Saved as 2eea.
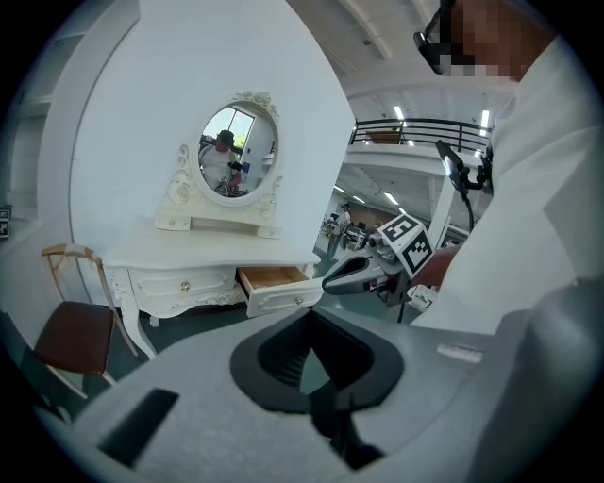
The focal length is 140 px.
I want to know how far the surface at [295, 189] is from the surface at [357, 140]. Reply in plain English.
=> The distance is about 3.32 metres.
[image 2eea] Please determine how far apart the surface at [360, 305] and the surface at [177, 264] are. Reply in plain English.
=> They're about 2.05 metres apart.
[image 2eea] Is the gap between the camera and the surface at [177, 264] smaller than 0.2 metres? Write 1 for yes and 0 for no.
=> 0
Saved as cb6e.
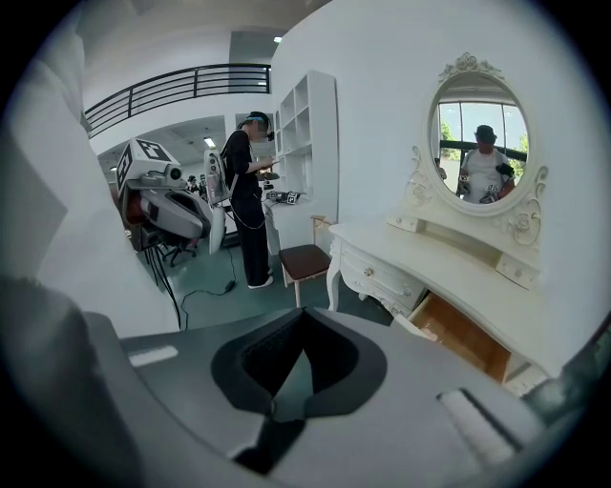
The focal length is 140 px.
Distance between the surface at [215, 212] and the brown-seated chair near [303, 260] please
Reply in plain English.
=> Looks like 0.76 metres.
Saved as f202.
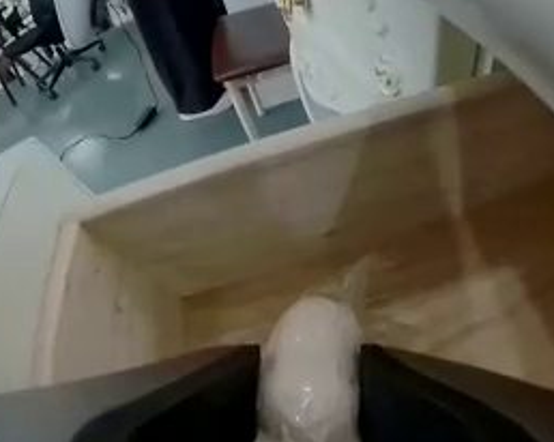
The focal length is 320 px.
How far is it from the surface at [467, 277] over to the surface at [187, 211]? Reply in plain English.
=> Best guess: 0.13 metres.
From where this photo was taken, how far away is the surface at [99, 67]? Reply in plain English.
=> Estimated at 2.15 metres.
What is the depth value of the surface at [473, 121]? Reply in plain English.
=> I'd estimate 0.10 metres.
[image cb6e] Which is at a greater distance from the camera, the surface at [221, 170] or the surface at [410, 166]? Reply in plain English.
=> The more distant is the surface at [221, 170].
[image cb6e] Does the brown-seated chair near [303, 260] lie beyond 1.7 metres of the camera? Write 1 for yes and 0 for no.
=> 0
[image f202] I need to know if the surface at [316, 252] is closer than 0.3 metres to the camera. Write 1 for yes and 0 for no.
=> 1
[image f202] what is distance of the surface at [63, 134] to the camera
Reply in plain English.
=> It's roughly 1.76 metres from the lens.
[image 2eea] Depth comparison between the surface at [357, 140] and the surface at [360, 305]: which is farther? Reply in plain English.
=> I'd go with the surface at [357, 140].
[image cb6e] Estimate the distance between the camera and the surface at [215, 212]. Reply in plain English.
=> That's 0.95 metres.
